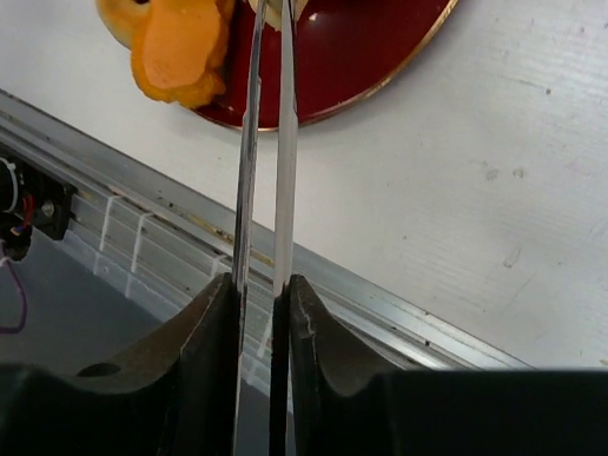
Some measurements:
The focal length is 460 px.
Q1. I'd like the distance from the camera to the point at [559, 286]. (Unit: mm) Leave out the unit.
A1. 280

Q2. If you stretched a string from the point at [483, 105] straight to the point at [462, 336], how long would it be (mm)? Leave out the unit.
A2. 152

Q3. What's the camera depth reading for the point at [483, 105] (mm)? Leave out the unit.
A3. 289

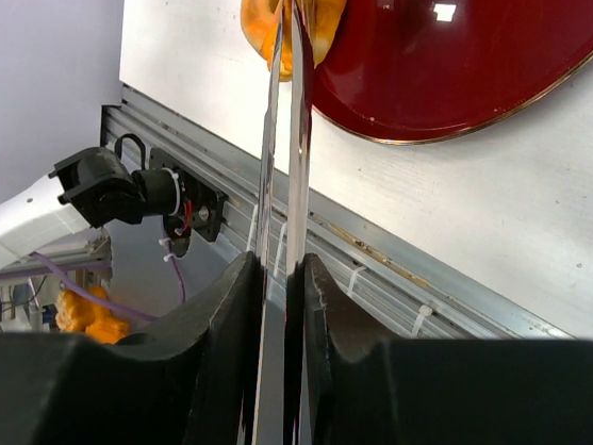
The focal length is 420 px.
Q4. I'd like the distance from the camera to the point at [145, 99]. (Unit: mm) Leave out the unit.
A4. 679

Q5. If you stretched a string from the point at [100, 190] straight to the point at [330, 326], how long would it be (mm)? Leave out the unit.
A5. 453

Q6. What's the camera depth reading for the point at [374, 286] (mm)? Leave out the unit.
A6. 359

